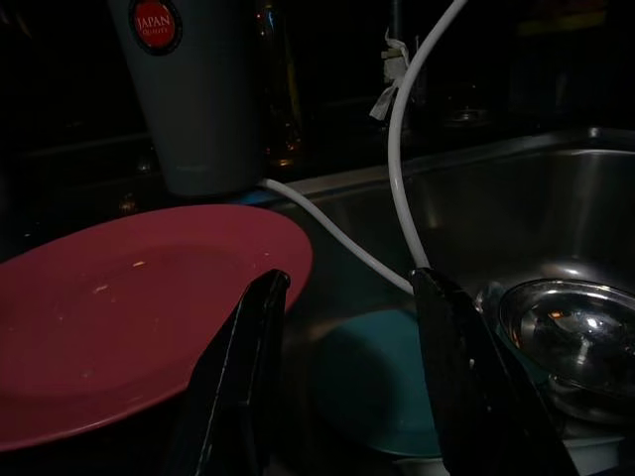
Give the depth of the point at column 119, row 358 relative to the camera. (in cm)

20.2 cm.

What's the distance between the point at column 119, row 358 and the point at column 141, row 37? (in cm)

28.0 cm.

Check whether the distance from the camera to the point at column 207, row 199 exceeds 80 cm. (Y/N)

N.

For this photo, is the point at column 141, row 37 or the point at column 546, row 209 closer to the camera?

The point at column 141, row 37.

What's the depth to the point at column 451, row 313? (in cm)

8.1 cm.

I'd like to know how much farther the point at column 223, row 21 is than the point at column 240, row 253 from where the camera is. (in cm)

8.2 cm.

Please estimate how far the point at column 223, row 21 lies from the point at column 207, row 199. (in cm)

16.9 cm.

Let me check the distance from the point at column 451, row 313 to the point at column 240, row 253. (in cm)

21.4 cm.

